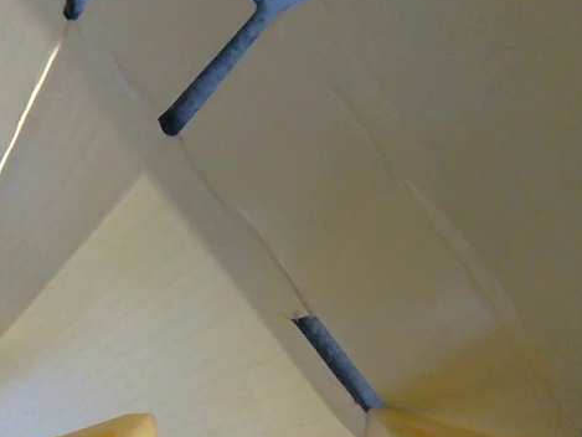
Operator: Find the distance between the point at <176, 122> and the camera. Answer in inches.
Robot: 3.5 in.
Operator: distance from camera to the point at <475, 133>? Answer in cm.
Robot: 6.6 cm.
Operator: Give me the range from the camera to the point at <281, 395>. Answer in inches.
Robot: 4.1 in.
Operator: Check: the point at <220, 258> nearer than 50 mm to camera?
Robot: No.
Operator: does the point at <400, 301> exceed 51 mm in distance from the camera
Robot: Yes.
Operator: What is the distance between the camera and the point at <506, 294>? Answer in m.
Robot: 0.072 m.
